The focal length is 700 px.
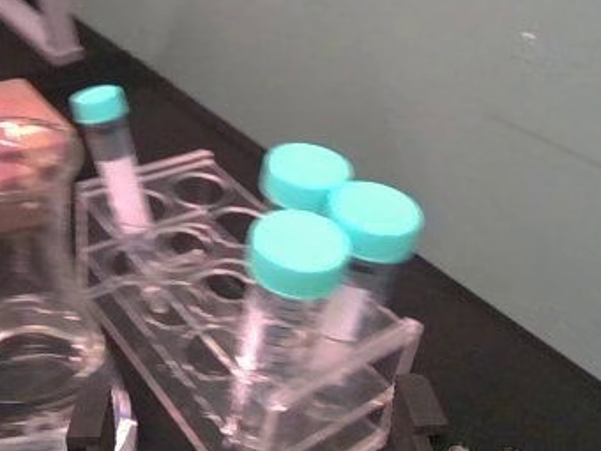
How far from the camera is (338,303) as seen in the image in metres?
0.27

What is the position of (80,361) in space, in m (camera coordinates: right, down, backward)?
(-0.079, 0.049, -0.247)

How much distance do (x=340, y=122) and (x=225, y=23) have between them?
0.24m

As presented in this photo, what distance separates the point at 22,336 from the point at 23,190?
2.41 inches

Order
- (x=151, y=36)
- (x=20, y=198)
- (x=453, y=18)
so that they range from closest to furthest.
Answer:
(x=20, y=198), (x=453, y=18), (x=151, y=36)

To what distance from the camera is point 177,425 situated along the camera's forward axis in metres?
0.32

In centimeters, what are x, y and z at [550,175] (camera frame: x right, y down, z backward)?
(23.5, -4.8, -68.6)

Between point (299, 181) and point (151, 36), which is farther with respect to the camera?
point (151, 36)

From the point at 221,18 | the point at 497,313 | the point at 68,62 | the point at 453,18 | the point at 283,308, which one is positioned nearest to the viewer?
the point at 283,308

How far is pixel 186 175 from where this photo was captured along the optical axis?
14.33 inches

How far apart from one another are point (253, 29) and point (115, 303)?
621mm

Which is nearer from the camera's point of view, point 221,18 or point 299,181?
point 299,181

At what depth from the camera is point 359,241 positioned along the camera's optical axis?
254 mm

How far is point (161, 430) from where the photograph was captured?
317mm

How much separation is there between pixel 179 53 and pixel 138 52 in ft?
0.39

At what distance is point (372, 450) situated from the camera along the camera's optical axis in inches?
13.01

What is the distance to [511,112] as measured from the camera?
27.13 inches

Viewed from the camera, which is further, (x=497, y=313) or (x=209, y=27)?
(x=209, y=27)

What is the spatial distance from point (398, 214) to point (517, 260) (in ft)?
1.72

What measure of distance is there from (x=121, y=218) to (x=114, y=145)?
35 millimetres

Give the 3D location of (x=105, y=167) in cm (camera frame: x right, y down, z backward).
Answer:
(-9.0, -2.7, -31.4)

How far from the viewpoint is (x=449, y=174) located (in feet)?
2.53

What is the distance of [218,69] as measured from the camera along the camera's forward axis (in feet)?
3.30
